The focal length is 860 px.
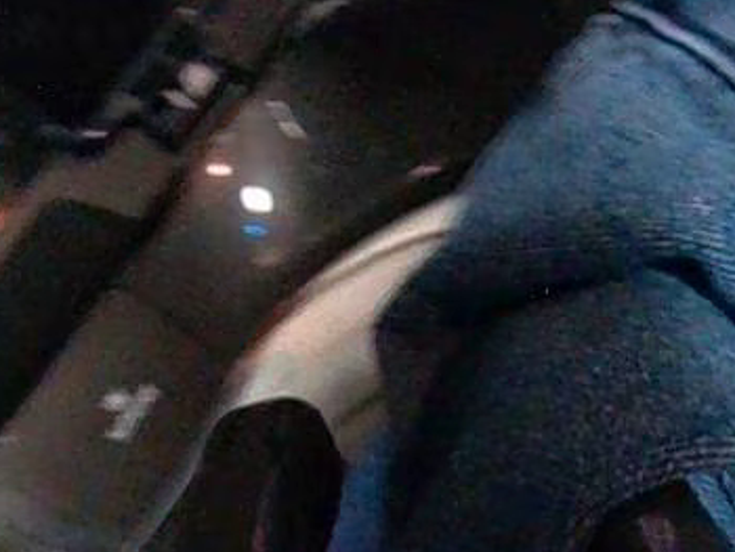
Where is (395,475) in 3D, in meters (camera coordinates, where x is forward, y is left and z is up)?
(0.096, -0.003, -0.023)

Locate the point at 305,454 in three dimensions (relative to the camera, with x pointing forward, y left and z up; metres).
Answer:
(0.078, 0.006, -0.017)

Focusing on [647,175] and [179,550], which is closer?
[179,550]

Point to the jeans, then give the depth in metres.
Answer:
(511,391), 0.089 metres

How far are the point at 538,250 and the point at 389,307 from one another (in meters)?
0.027

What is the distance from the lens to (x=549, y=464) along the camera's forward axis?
7.6 cm

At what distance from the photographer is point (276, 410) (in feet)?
0.270

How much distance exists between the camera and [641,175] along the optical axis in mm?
98

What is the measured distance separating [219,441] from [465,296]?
0.043m

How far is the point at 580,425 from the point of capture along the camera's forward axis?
0.253 ft

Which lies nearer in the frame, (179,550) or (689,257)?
(179,550)

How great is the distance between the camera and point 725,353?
8.6 cm

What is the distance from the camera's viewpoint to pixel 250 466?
0.253 feet

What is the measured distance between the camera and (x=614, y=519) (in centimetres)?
6.9

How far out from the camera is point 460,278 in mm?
113
